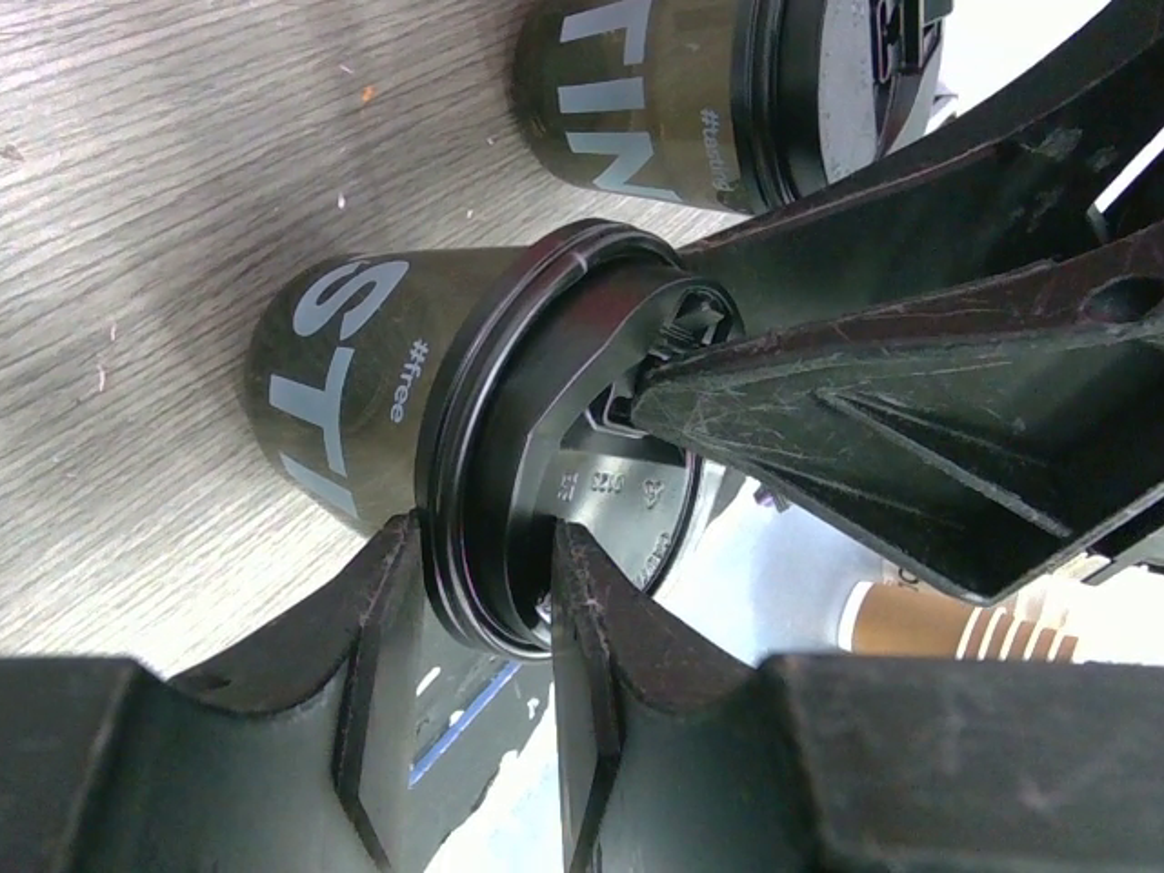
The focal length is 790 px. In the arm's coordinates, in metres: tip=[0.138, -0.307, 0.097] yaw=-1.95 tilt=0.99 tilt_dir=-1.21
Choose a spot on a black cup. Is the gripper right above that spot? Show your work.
Black cup: pixel (712, 104)
Spot straight below the gripper: (308, 475)
Error right in the image ≈ 0.088 m
Error up in the image ≈ 0.085 m
Image right, in the arm's axes = (cos(yaw), sin(yaw)) = (cos(-1.95), sin(-1.95)) = (-0.370, -0.929)
Image up, in the arm's axes = (-sin(yaw), cos(yaw)) = (0.929, -0.370)
Move = error right × image right + error up × image up = 0.088 × (-0.370, -0.929) + 0.085 × (0.929, -0.370) = (0.046, -0.113) m
Target = tip + move = (0.138, -0.307) + (0.046, -0.113) = (0.184, -0.420) m
Length of the move = √(0.046² + (-0.113)²) = 0.122 m
Lined up (within 0.02 m)? 0.122 ≥ 0.02, so no
